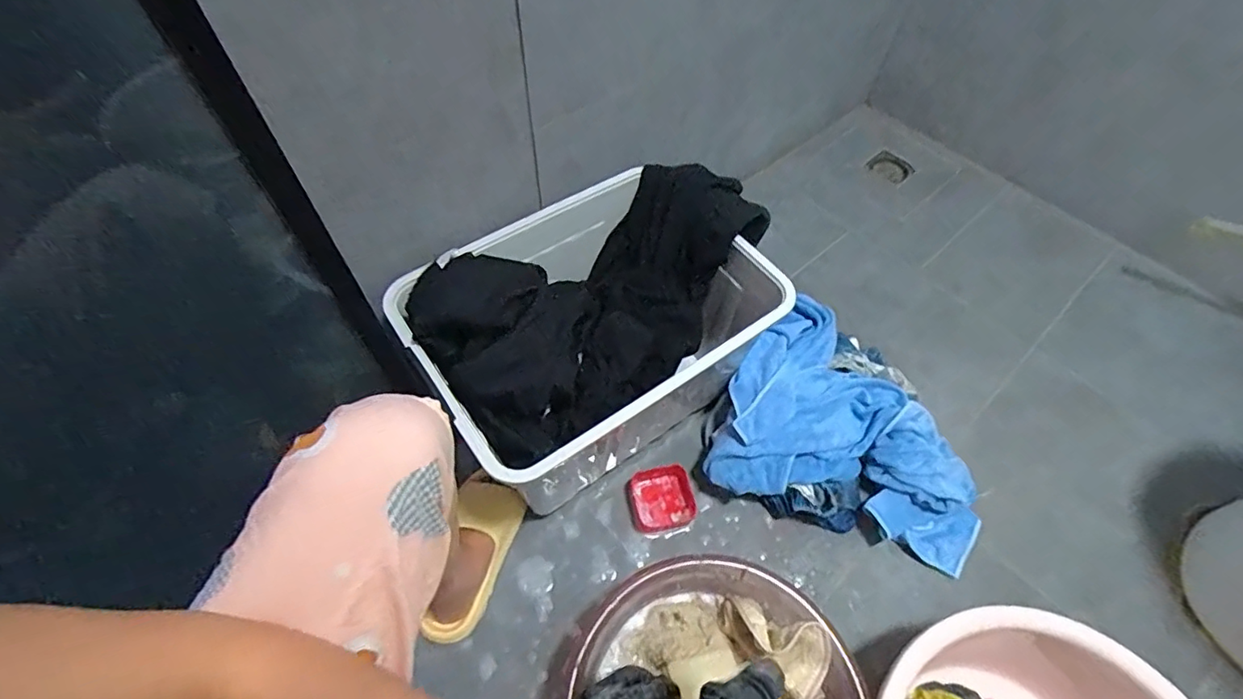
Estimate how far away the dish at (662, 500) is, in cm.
87.9
